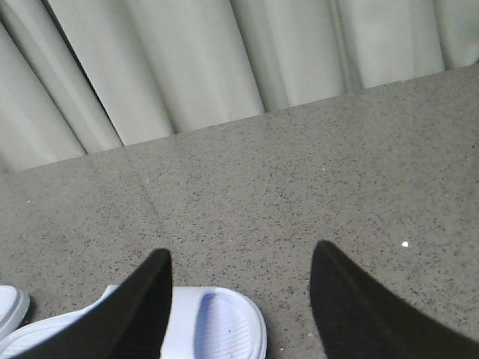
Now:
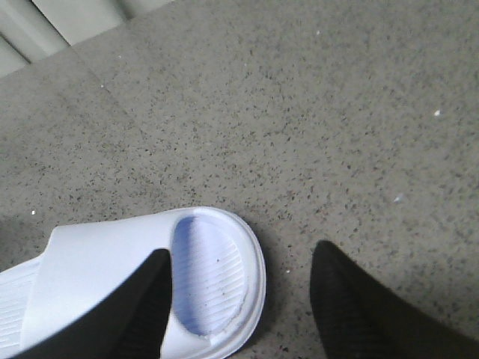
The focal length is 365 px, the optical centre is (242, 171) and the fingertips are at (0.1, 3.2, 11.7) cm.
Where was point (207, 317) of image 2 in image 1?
out of view
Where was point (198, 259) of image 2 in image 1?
[214, 329]
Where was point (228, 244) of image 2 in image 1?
[239, 319]
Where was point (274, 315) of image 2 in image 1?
out of view
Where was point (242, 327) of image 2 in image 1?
out of view
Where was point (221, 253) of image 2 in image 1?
[232, 325]
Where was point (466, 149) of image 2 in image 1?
[423, 274]
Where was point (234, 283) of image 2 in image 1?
[241, 349]
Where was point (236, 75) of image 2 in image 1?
[258, 190]
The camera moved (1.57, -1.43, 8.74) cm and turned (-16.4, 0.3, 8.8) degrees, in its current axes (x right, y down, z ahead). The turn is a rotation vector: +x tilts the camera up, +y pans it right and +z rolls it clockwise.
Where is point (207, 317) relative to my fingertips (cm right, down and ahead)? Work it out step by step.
Same point in image 1: out of view, so can't triangulate
Depth ≈ 19.9 cm
Right of the camera = (x - centre x) × depth / focal length = (207 - 242) × 19.9 / 365 = -1.9 cm
Down from the camera = (y - centre y) × depth / focal length = (317 - 171) × 19.9 / 365 = 8.0 cm
From the fingertips = (right, down, depth) - fingertips = (-1.9, 8.0, 19.9) - (0.1, 3.2, 11.7) = (-2.0, 4.8, 8.2) cm
Is that point where the fingertips would close? no
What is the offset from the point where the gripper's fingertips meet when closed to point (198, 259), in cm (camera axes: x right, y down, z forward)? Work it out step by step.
Same point in image 1: (214, 329)
Lens distortion: small
With the camera's turn undone = (214, 329) rotated by (16.4, -0.3, -8.8) degrees = (229, 219)
Disparity in y = 219 - 259 = -40 px
Pixels from centre = 219 - 171 = 48 px
Depth = (focal length × move down - pixels from centre × move ahead) / disparity = (365 × (-1.43) - 48 × 8.74) / (-40) = (-521.95 - 419.52) / (-40) = -941.47 / (-40) = 23.5 cm
Right of the camera = (x - centre x) × depth / focal length = (198 - 242) × 23.5 / 365 = -2.8 cm
Down from the camera = (y - centre y) × depth / focal length = (259 - 171) × 23.5 / 365 = 5.7 cm
From the fingertips = (right, down, depth) - fingertips = (-2.8, 5.7, 23.5) - (0.1, 3.2, 11.7) = (-2.9, 2.5, 11.8) cm
Is that point where the fingertips would close? no
